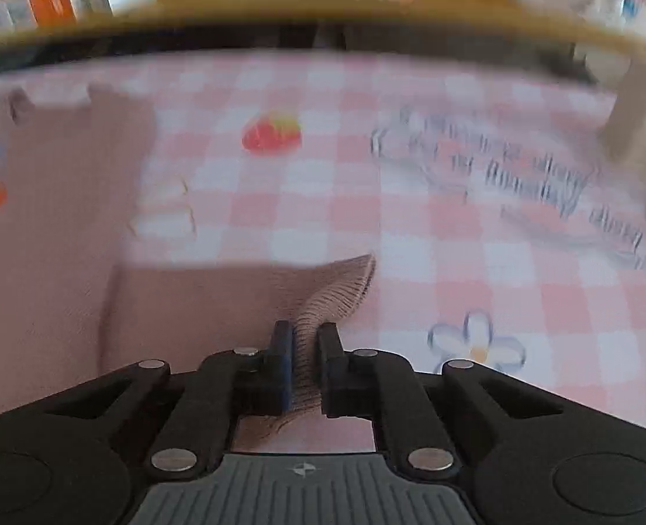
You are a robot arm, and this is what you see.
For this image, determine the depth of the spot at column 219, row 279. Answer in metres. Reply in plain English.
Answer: The depth of the spot at column 219, row 279 is 0.170 metres.
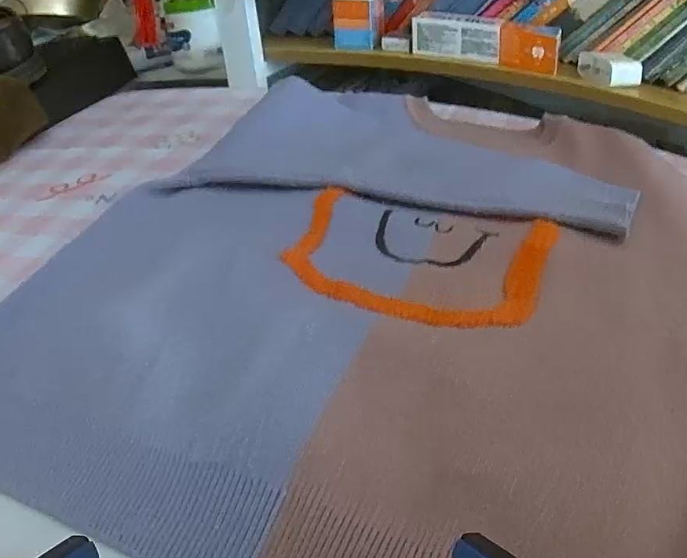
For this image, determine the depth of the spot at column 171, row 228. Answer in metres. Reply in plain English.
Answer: The depth of the spot at column 171, row 228 is 0.346 metres.
